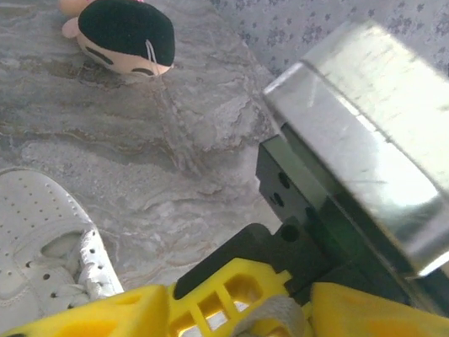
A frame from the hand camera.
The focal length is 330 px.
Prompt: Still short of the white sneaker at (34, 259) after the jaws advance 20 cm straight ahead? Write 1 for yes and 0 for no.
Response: 0

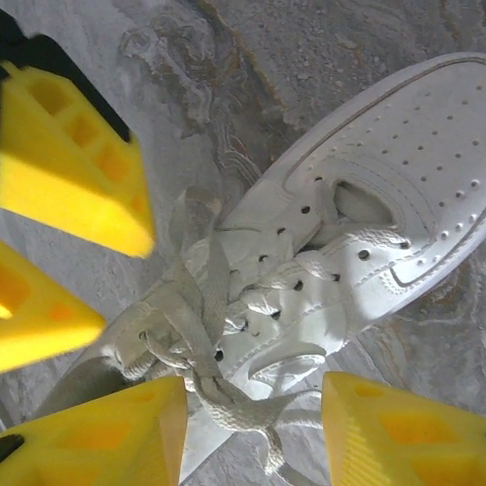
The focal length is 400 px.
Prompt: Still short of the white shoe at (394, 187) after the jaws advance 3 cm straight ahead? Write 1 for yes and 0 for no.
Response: 1

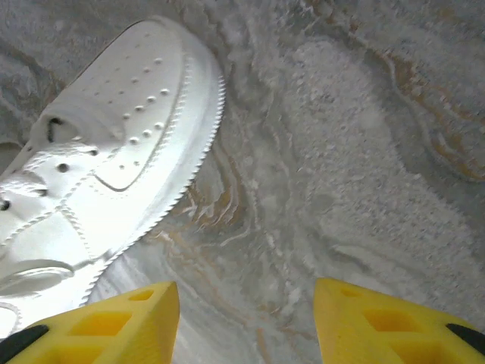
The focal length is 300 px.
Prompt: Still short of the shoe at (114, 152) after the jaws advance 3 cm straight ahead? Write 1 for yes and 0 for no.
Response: 1

